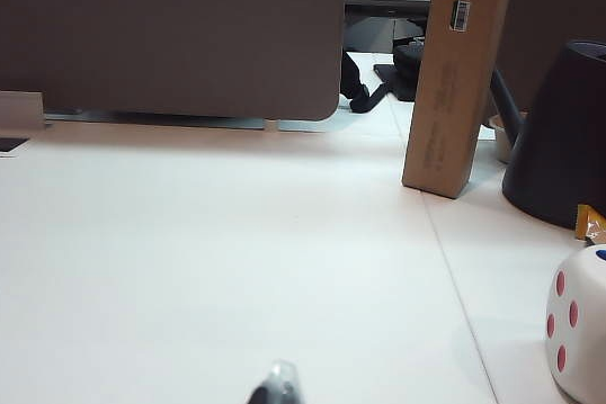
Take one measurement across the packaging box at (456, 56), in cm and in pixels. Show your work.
True span ≈ 7.4 cm
Edge pixels: (424, 50), (494, 63)
Span in the image = sqrt((494 - 424)^2 + (63 - 50)^2) = 71 px
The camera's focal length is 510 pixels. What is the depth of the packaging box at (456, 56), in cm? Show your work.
Distance = focal length * true span / span in the image = 510 * 7.4 / 71 = 53.2 cm
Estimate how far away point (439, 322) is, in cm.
38.7
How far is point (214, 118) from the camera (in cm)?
82.5
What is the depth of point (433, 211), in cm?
56.3
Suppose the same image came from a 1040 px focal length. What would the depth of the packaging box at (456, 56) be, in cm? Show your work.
Distance = focal length * true span / span in the image = 1040 * 7.4 / 71 = 108.4 cm
